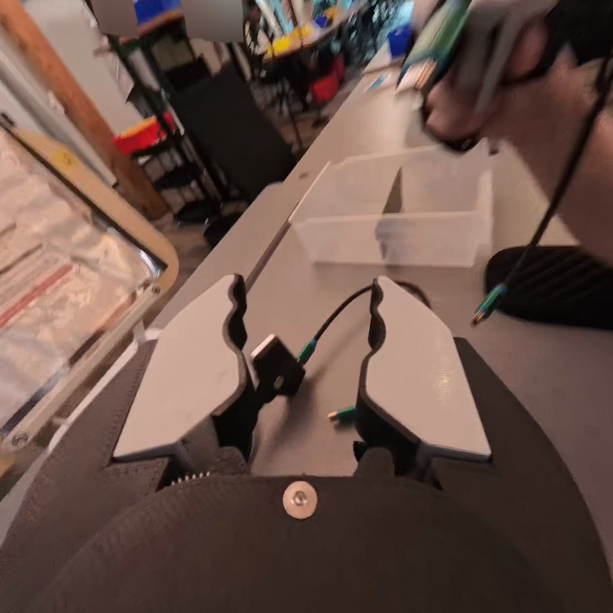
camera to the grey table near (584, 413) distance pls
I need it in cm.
Looks like 27.2 cm.

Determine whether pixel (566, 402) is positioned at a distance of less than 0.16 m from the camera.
No.

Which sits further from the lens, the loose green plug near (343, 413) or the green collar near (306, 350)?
The green collar lies farther out.

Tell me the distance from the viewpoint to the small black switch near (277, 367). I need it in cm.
The small black switch near (277, 367) sits about 33.1 cm away.

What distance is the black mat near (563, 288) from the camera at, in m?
I'd say 0.339 m.

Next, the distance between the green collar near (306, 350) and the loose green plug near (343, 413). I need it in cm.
roughly 8.9 cm

